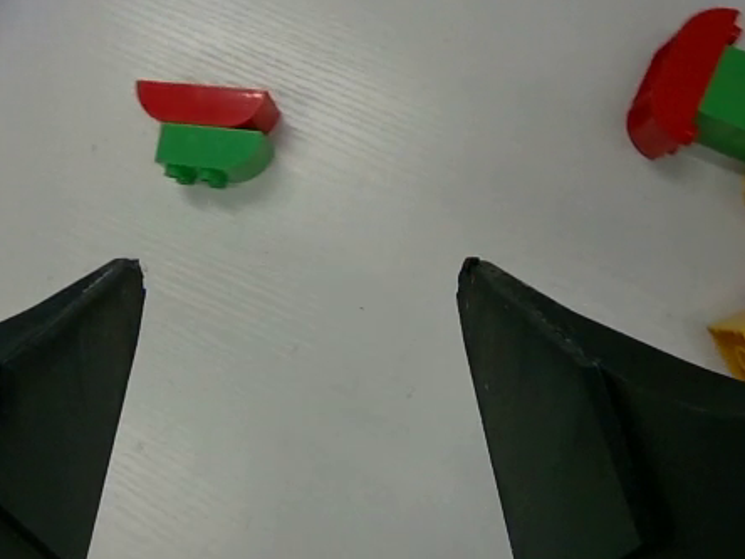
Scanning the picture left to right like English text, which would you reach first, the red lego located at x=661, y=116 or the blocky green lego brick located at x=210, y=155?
the blocky green lego brick
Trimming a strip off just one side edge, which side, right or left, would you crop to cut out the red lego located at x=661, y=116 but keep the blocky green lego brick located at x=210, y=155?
right
